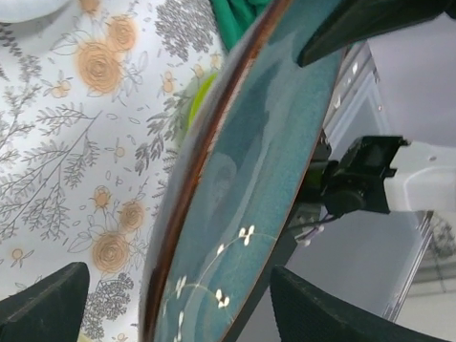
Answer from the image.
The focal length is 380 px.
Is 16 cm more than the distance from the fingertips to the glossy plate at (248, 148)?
Yes.

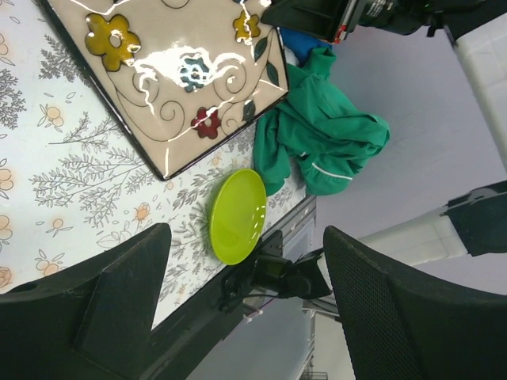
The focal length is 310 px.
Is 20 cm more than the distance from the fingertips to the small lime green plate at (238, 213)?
No.

